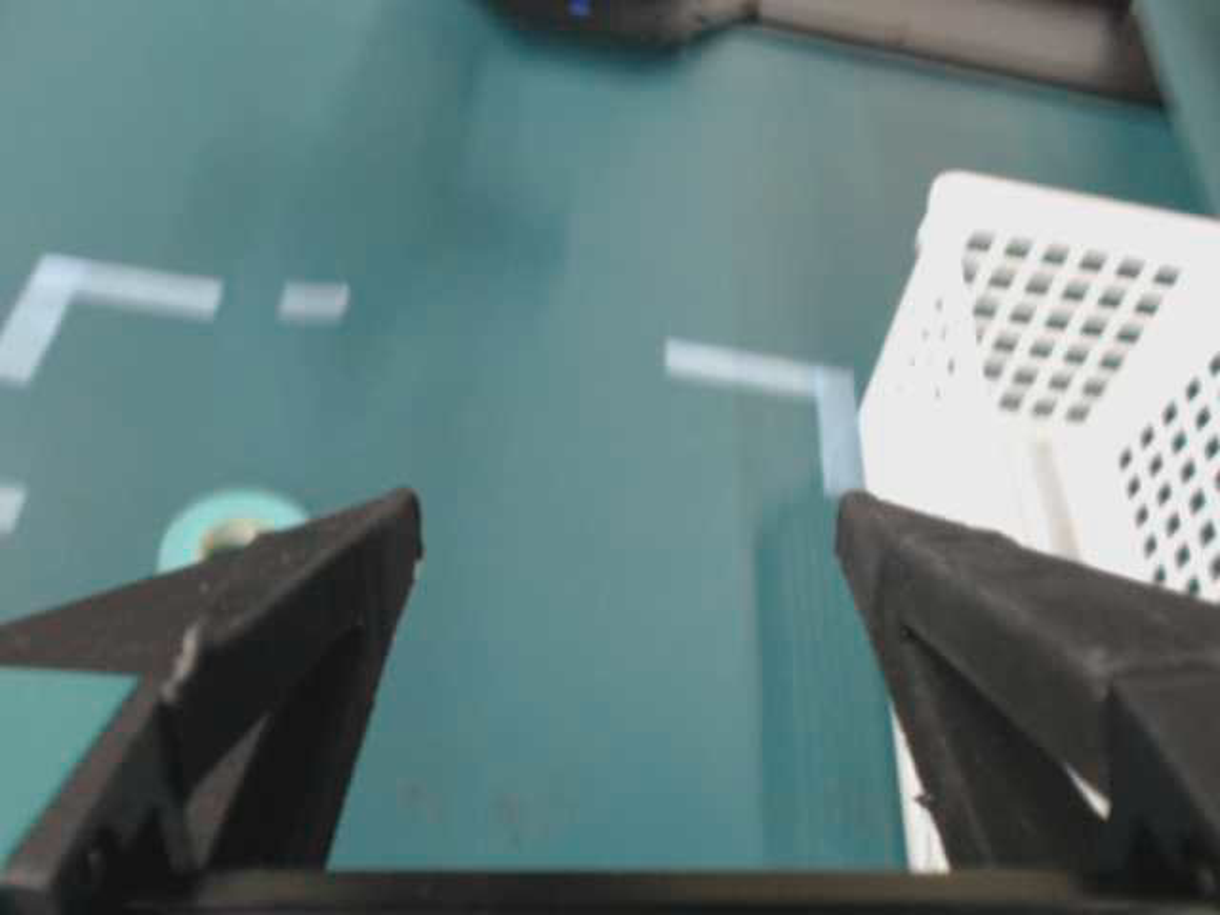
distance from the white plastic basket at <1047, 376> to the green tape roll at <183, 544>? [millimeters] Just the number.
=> 351
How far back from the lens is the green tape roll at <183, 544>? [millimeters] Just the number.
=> 428
